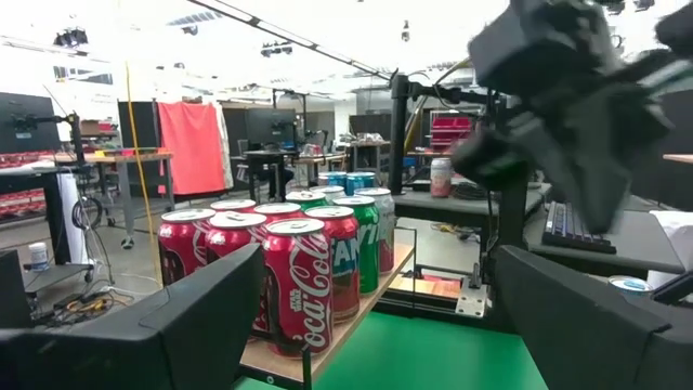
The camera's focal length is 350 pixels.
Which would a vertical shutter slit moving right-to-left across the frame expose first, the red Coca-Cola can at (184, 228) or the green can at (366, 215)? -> The green can
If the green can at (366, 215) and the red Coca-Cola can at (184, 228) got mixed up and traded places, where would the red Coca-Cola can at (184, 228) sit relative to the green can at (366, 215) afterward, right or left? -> Right
